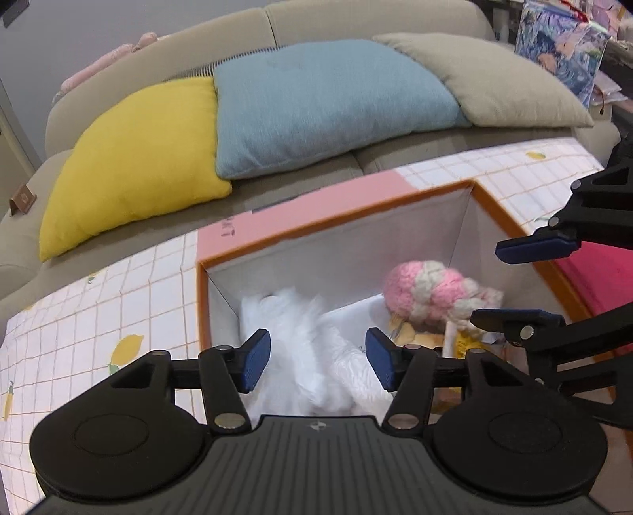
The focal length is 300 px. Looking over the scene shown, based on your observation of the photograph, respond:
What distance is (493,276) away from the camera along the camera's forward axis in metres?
0.207

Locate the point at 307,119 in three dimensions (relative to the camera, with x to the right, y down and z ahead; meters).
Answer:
(-0.015, -0.205, 0.383)

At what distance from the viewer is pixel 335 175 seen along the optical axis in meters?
0.448

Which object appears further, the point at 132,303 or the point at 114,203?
the point at 114,203

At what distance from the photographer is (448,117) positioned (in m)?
0.425

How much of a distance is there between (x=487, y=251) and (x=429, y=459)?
203 millimetres

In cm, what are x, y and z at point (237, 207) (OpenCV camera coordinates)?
(-11.8, -8.4, 41.9)

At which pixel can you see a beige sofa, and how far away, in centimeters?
(198,52), 76.0 centimeters

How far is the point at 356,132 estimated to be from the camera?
404 mm

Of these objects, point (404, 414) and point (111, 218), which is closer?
point (404, 414)

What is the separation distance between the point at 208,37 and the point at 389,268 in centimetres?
103.0

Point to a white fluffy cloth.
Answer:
[301,337]

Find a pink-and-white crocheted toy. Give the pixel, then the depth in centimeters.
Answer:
(427, 289), 19.5 centimeters

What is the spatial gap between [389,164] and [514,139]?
282 mm

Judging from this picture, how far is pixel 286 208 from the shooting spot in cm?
38.5

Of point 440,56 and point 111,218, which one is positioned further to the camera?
point 440,56

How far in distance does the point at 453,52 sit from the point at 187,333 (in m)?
0.706

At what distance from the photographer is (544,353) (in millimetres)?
95

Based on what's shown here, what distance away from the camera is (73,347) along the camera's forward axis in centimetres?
29.0

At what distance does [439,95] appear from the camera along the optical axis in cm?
41.3
